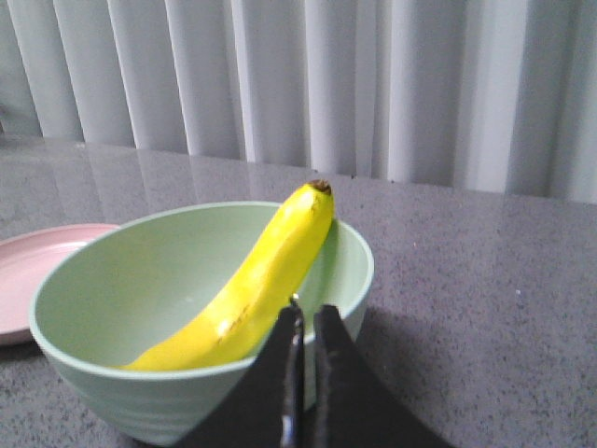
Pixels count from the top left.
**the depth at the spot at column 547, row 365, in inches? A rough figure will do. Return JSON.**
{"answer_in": 12}

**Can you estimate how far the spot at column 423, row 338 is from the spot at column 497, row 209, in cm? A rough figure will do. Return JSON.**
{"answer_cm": 28}

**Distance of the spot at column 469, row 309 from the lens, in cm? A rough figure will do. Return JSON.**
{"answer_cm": 38}

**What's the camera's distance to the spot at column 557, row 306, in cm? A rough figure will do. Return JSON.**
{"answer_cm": 38}

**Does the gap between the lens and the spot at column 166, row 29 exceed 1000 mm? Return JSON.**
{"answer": false}

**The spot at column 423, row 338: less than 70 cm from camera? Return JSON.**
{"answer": true}

